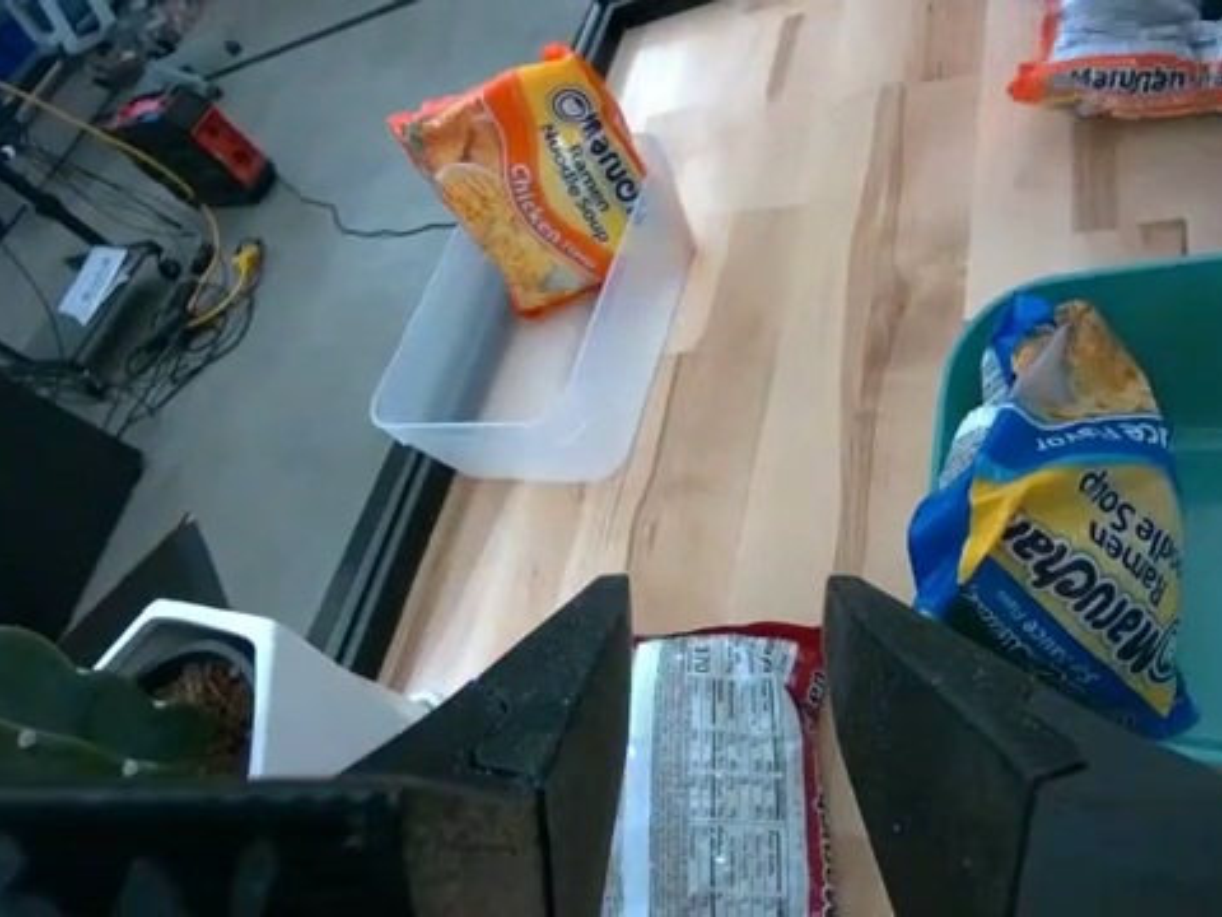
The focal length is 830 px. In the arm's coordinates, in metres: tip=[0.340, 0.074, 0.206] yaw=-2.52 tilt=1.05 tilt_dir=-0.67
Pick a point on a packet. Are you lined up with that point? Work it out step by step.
Packet: pixel (709, 762)
Spot straight below the gripper: (972, 879)
Offset right in the image ≈ -0.076 m
Offset up in the image ≈ 0.038 m
Image right, in the arm's axes = (cos(yaw), sin(yaw)) = (cos(-2.52), sin(-2.52)) = (-0.813, -0.582)
Image up, in the arm's axes = (-sin(yaw), cos(yaw)) = (0.582, -0.813)
Move = offset right × image right + offset up × image up = -0.076 × (-0.813, -0.582) + 0.038 × (0.582, -0.813) = (0.084, 0.013) m
Goal = tip + move = (0.340, 0.074) + (0.084, 0.013) = (0.424, 0.087) m
Length of the move = √(0.084² + 0.013²) = 0.085 m
Lined up (within 0.02 m)? 0.085 ≥ 0.02, so no
